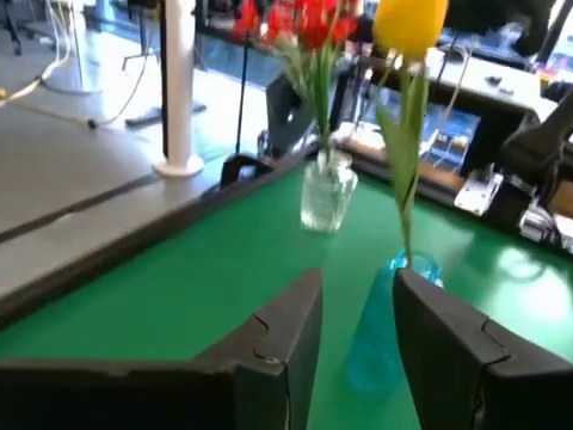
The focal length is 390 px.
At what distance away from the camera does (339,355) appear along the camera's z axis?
380mm

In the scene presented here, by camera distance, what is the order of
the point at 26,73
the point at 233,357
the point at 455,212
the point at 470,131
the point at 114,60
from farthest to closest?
the point at 114,60
the point at 26,73
the point at 470,131
the point at 455,212
the point at 233,357

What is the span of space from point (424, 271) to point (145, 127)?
9.871 ft

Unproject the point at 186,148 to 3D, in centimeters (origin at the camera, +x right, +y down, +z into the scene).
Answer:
(-59.9, -40.2, 241.9)

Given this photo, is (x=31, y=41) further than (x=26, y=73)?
Yes

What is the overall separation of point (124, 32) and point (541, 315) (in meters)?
4.522

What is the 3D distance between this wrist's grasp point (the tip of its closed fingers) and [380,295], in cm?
20.9

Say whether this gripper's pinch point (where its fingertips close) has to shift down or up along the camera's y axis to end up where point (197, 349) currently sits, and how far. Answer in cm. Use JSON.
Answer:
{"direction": "down", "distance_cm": 10.5}

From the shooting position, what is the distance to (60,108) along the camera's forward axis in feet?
9.915

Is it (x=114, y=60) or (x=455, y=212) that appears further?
(x=114, y=60)

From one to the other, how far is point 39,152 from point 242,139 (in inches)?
50.11

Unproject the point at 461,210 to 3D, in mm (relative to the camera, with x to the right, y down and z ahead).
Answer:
(304, -7, 646)

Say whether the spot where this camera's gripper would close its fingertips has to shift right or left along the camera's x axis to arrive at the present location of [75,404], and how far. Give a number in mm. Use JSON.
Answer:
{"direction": "left", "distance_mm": 40}

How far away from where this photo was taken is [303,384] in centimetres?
7.6

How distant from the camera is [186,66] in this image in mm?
2104

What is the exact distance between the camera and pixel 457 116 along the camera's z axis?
0.969m

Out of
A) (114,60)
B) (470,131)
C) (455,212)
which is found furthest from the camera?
(114,60)

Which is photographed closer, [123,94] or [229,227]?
[229,227]

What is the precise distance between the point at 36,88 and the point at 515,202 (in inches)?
144.94

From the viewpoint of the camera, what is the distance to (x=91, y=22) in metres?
4.107

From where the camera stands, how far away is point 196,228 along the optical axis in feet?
1.705

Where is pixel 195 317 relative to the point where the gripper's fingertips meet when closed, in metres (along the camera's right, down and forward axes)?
(-0.111, 0.083, 0.289)

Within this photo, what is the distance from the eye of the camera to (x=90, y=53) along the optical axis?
13.344 ft

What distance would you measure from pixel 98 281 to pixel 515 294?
0.511 metres

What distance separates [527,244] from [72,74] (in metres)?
3.983

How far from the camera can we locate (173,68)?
82.44 inches

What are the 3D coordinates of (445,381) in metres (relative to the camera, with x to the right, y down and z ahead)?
(0.030, 0.032, 0.071)
